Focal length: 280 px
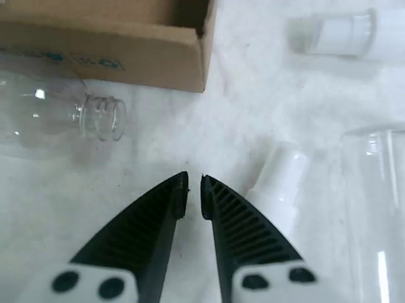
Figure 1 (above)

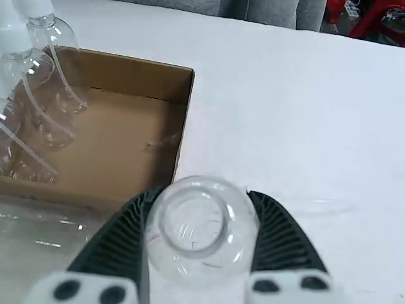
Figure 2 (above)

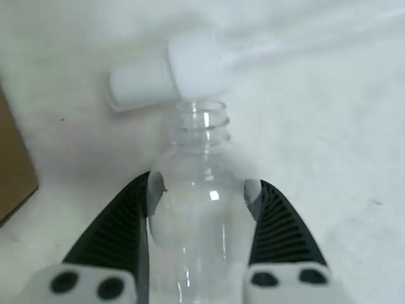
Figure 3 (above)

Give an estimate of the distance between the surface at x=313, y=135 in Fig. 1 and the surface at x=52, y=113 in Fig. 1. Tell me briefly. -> About 13.7 centimetres apart.
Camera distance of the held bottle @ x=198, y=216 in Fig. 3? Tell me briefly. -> Somewhere near 12.6 centimetres.
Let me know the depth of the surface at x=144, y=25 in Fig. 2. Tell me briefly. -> Depth: 39.7 centimetres.
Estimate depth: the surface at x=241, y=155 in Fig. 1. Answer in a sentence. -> I'd say 15.2 centimetres.
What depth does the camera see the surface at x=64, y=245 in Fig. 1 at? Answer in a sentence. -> It's 14.3 centimetres away.
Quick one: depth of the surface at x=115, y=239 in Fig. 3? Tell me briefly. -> Looks like 9.0 centimetres.
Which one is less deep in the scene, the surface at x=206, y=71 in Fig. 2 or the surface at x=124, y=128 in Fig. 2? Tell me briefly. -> The surface at x=124, y=128 in Fig. 2, I think.
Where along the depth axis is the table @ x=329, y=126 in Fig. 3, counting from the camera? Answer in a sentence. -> I'd say 12.4 centimetres.
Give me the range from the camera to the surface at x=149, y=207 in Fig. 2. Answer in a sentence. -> The depth is 11.3 centimetres.
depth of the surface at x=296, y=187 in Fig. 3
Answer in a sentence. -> It's 13.3 centimetres away.
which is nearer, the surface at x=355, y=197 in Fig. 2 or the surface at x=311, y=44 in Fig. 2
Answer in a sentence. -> That would be the surface at x=355, y=197 in Fig. 2.
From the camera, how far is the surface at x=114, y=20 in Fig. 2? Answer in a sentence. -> The surface at x=114, y=20 in Fig. 2 sits about 39.4 centimetres away.
